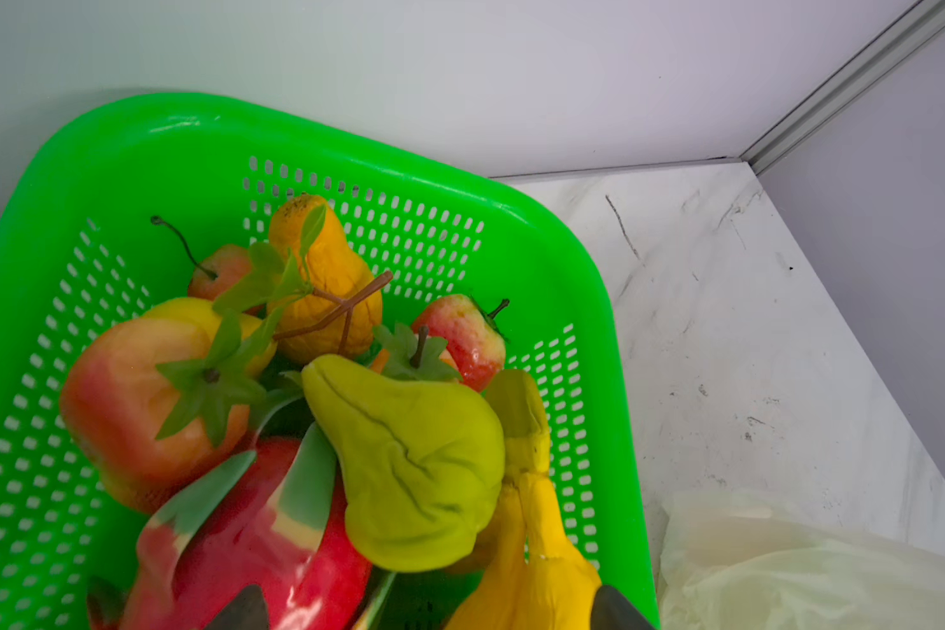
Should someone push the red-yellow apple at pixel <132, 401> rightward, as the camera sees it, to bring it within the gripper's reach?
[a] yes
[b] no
a
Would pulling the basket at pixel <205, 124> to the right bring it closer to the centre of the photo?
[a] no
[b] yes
b
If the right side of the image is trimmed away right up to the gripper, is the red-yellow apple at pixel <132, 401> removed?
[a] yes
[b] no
b
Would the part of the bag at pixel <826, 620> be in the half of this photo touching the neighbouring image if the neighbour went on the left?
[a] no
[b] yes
a
